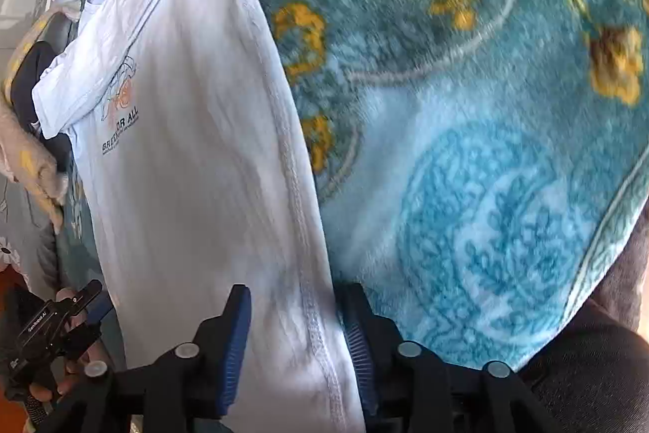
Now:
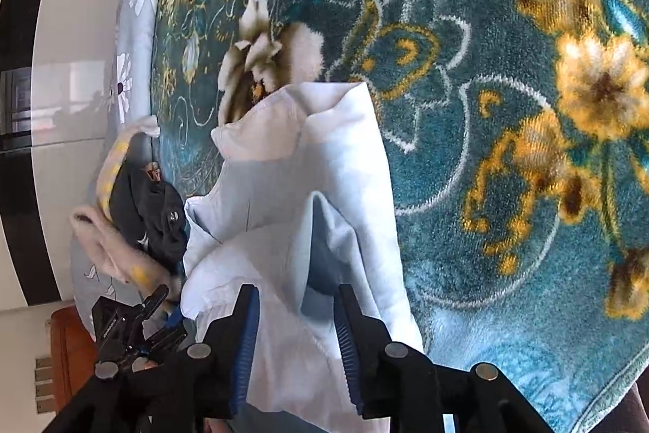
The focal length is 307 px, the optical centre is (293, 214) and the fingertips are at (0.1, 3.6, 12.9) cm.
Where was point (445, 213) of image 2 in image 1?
out of view
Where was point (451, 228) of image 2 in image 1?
out of view
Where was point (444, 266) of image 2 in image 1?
[380, 35]
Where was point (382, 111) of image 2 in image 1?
out of view
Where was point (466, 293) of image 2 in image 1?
[410, 60]
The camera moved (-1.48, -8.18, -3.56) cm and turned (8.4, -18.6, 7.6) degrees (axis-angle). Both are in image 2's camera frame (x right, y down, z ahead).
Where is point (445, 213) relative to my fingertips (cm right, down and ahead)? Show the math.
Same point in image 1: out of view, so can't triangulate
Estimated depth ~ 12.2 cm
Right of the camera ~ 6.6 cm
Down from the camera ~ -0.1 cm
Offset = (right, down, depth) - fingertips = (6.6, -0.1, 12.2) - (0.1, 3.6, 12.9) = (6.5, -3.7, -0.7) cm
Between the fingers? no
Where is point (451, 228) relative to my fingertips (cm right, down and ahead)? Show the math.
Same point in image 1: out of view, so can't triangulate
Estimated depth ~ 12.0 cm
Right of the camera ~ 6.8 cm
Down from the camera ~ 0.6 cm
Offset = (right, down, depth) - fingertips = (6.8, 0.6, 12.0) - (0.1, 3.6, 12.9) = (6.7, -3.0, -0.9) cm
Between the fingers? no
